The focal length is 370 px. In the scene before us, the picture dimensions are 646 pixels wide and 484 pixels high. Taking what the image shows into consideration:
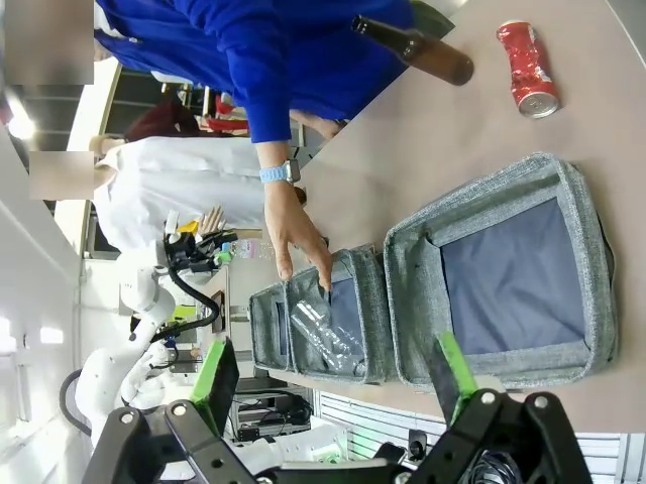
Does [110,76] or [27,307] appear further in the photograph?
[110,76]

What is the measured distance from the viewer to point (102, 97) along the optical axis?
4.609 meters

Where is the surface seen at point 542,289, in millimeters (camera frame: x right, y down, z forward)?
(250, 46, 363)

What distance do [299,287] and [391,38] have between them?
555 millimetres

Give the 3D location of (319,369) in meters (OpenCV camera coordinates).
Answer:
(-0.009, 0.265, 0.774)

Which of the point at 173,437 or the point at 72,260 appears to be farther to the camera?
the point at 72,260

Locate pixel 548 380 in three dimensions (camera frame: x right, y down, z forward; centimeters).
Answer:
(21.0, 12.3, 28.1)

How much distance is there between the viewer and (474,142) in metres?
0.472

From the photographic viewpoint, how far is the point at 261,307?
42.81 inches

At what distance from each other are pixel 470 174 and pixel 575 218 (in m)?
0.225

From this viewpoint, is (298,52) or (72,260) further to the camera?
(72,260)

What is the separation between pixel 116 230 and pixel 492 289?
3.881 feet

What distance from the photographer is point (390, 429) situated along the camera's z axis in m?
0.806

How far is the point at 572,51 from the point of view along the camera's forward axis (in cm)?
31.8

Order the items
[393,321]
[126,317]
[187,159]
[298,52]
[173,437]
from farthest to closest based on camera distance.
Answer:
[126,317], [187,159], [298,52], [393,321], [173,437]

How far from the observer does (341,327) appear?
75.9cm

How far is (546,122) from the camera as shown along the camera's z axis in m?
0.365

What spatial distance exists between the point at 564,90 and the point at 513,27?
0.101 metres

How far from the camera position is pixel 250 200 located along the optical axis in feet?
4.216

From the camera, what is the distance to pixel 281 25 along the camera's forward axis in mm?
508

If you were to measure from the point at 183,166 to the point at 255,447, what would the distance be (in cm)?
95.0

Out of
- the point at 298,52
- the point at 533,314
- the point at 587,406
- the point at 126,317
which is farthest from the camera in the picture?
the point at 126,317

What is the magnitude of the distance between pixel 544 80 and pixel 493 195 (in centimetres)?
15.4
